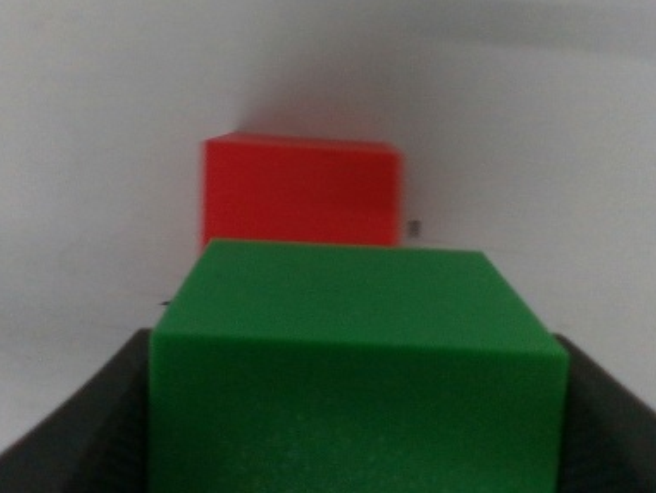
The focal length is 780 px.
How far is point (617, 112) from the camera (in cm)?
24.0
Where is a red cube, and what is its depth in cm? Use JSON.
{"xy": [303, 192], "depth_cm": 19.0}
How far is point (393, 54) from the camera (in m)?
0.242
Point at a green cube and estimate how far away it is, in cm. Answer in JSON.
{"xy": [350, 364], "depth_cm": 9.7}
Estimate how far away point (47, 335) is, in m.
0.259
